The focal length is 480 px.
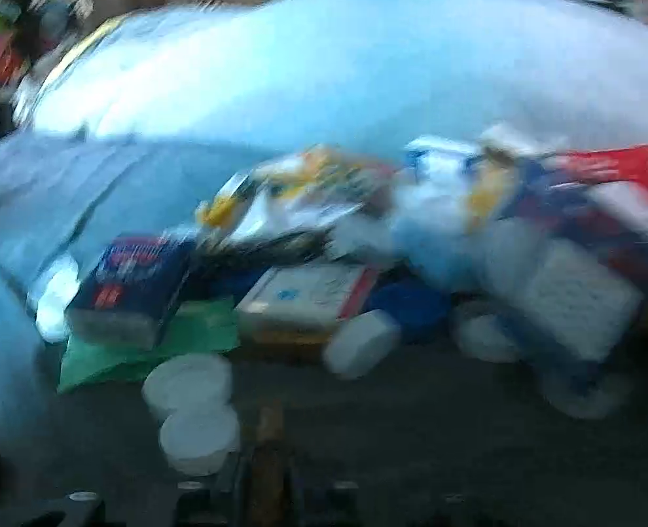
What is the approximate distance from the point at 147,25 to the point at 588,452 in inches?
45.74

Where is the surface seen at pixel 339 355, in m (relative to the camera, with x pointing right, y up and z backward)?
(0.007, -0.043, -0.222)

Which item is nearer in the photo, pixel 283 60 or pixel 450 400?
pixel 450 400

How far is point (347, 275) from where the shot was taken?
26.0 centimetres

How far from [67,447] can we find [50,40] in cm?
235.8

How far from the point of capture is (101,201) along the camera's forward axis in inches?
18.64

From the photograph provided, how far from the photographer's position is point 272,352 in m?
0.239

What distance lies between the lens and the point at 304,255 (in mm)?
278

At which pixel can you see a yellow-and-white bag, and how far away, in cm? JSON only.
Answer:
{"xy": [295, 192], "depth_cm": 30.0}

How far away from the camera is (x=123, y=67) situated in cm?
81.8

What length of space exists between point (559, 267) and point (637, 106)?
0.837 ft

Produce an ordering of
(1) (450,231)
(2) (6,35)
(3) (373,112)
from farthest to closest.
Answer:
(2) (6,35) → (3) (373,112) → (1) (450,231)

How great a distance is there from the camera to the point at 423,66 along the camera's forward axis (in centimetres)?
45.1

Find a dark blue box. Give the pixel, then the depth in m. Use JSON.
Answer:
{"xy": [131, 287], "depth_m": 0.236}

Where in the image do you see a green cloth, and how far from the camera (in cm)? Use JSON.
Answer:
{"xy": [158, 343], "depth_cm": 23.1}

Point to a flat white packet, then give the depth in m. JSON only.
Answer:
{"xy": [305, 297], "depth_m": 0.247}

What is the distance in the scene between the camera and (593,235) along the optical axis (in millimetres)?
196

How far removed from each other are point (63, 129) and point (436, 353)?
92.0cm

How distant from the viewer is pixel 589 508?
0.154 meters

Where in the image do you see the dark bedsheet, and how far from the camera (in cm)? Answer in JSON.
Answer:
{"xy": [459, 448], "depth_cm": 18.6}

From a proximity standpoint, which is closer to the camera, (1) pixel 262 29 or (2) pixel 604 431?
(2) pixel 604 431

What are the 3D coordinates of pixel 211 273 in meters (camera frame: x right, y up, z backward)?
(-0.067, -0.005, -0.280)
